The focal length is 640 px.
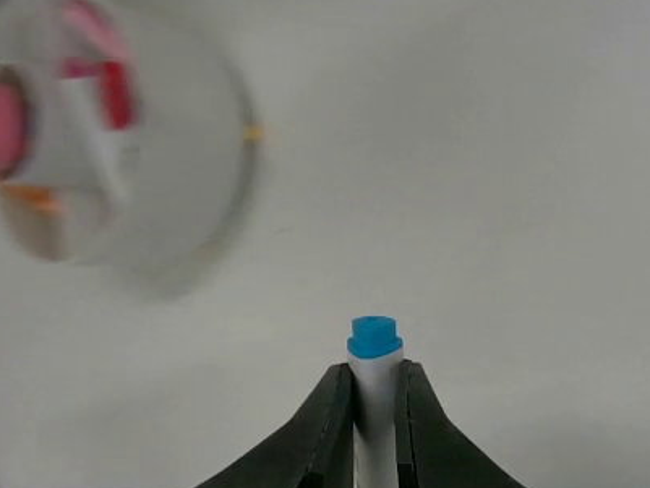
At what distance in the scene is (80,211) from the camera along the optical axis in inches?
15.39

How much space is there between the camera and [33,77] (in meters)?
0.339

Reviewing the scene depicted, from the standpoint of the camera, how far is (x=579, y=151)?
0.920ft

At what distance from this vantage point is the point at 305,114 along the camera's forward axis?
37.4cm

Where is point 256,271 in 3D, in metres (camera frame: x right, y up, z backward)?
(-0.041, -0.017, -0.397)

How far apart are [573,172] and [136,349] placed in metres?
0.324

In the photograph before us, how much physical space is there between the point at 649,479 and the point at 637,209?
0.390 ft

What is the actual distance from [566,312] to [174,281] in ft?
0.865

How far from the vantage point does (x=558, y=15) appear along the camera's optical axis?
0.287 meters

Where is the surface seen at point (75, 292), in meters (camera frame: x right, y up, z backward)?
(-0.187, -0.038, -0.507)

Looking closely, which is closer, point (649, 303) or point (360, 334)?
point (360, 334)

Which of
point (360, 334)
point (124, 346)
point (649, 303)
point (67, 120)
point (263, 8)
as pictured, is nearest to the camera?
point (360, 334)

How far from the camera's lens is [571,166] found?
0.926 feet

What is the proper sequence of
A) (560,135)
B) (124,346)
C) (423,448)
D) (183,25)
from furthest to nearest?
(124,346)
(183,25)
(560,135)
(423,448)

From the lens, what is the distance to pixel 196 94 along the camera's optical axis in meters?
0.371

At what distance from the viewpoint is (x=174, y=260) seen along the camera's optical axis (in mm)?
442

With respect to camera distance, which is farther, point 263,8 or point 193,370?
point 193,370

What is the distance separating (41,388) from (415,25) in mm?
413

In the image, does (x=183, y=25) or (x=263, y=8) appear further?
(x=183, y=25)

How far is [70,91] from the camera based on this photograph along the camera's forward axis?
1.129 ft

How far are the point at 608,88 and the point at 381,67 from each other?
0.119m

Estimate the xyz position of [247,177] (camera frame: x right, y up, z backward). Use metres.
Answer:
(-0.046, 0.040, -0.401)

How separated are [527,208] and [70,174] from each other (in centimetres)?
24.6
